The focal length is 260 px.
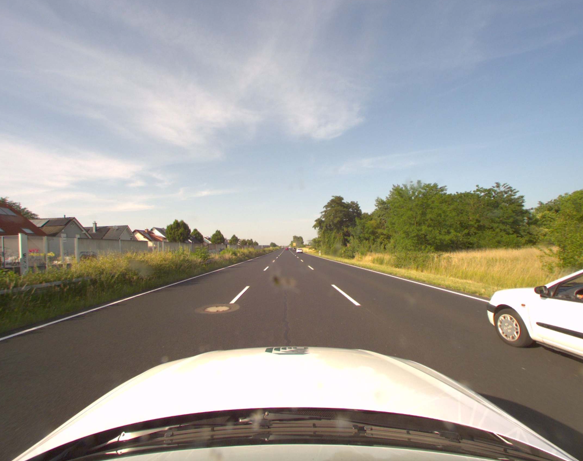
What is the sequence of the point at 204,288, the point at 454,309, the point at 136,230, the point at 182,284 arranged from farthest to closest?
the point at 136,230 → the point at 182,284 → the point at 204,288 → the point at 454,309

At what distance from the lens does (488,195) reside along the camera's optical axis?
48646 millimetres

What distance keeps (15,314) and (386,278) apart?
13.2m

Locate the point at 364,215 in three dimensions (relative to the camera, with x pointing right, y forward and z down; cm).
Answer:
(1479, 5423, -280)

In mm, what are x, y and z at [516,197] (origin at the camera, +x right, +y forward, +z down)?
(39566, 48255, -5646)

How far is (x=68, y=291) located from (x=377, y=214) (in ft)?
164

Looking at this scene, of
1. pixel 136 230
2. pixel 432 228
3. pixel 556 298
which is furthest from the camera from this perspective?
pixel 136 230

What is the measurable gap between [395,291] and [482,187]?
5313 cm

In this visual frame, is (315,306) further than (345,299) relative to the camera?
No

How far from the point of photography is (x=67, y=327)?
5.13 meters

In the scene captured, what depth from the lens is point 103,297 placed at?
8.06m

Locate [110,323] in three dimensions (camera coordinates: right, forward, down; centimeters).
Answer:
(-380, 530, 194)

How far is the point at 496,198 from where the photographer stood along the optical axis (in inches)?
1917

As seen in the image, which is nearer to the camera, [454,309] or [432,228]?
[454,309]

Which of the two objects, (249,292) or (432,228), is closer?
(249,292)

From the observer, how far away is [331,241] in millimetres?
54551

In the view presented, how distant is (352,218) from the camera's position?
53.8 meters

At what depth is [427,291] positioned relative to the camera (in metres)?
9.15

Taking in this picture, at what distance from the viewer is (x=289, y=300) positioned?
7.41 m

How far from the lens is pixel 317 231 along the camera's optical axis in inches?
2193

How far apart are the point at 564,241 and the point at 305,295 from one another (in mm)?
13288

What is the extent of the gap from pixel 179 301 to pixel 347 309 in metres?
4.91

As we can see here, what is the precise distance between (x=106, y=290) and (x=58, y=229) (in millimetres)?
44416
